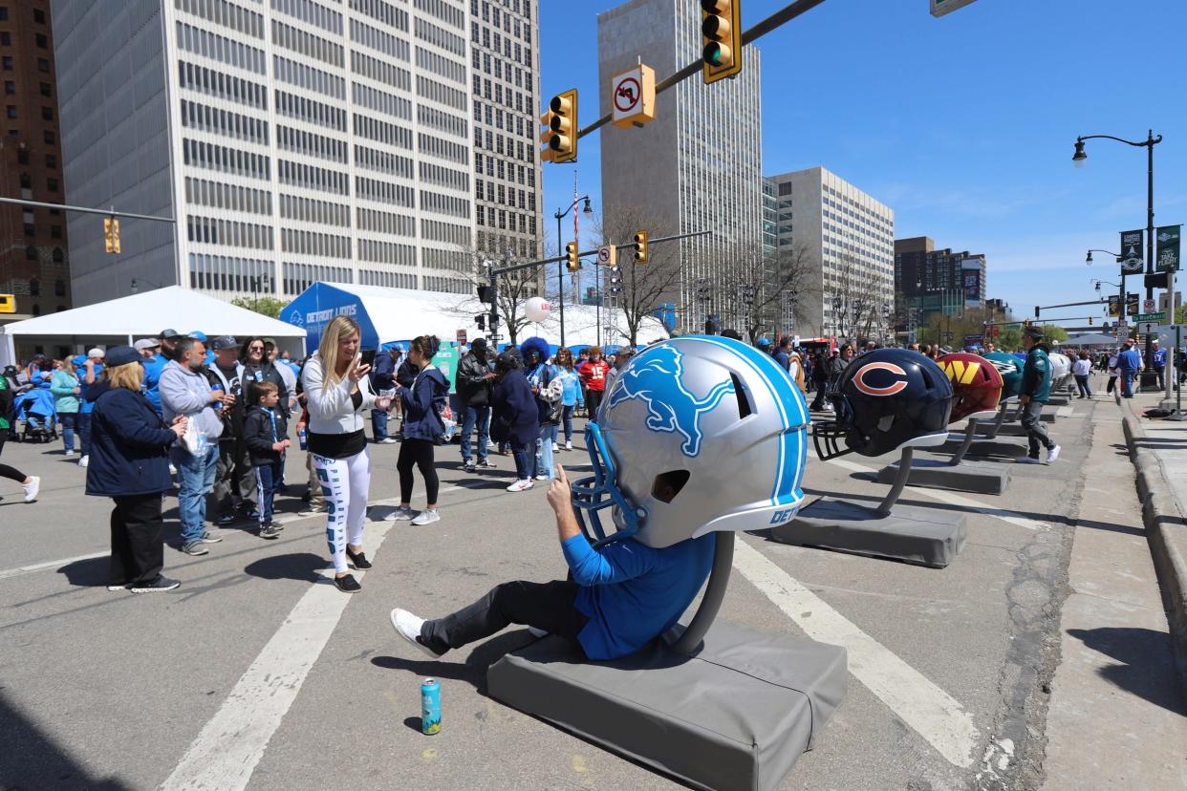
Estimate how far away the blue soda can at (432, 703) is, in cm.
313.3
